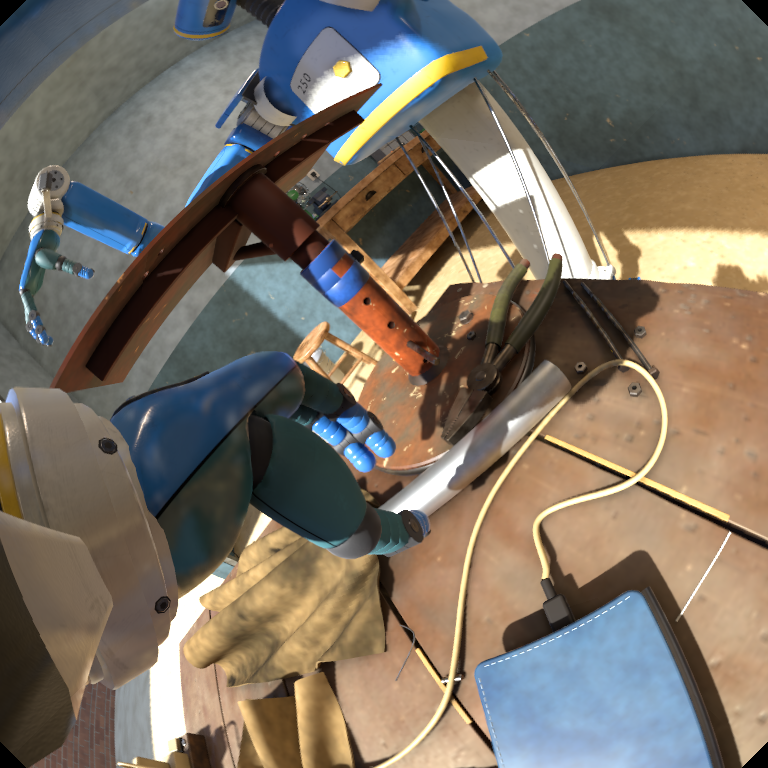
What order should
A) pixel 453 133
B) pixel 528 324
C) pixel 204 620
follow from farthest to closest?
pixel 453 133 → pixel 204 620 → pixel 528 324

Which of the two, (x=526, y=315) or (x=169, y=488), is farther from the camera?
(x=526, y=315)

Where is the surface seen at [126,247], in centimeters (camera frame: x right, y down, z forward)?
(-47.0, -24.9, 40.4)

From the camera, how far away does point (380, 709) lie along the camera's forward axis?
0.12 m

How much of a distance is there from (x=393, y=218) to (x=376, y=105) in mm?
2413

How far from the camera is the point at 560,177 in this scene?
71.24 inches

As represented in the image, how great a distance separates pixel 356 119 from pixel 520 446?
12.65 inches

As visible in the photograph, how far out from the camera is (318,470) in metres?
0.09

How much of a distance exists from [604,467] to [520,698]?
12.5 centimetres

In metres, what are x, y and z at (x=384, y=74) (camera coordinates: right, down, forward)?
(0.001, -0.420, 0.283)

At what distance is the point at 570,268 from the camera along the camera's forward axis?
0.62 m

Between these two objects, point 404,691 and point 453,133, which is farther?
point 453,133

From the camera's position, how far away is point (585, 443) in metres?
0.15

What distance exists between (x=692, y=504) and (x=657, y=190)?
193.4 cm

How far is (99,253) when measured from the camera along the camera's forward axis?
5.006 ft

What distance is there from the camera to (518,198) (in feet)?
1.78

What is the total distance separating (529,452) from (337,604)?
6.54 inches

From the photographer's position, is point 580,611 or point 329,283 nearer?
point 580,611

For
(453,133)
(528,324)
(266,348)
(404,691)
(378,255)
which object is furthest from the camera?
(378,255)

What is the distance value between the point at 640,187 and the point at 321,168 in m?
2.30

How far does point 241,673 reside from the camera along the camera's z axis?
0.656ft

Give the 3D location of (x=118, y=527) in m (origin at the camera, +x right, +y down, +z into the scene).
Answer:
(-0.040, 0.021, 0.032)

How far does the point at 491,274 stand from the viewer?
1695 mm
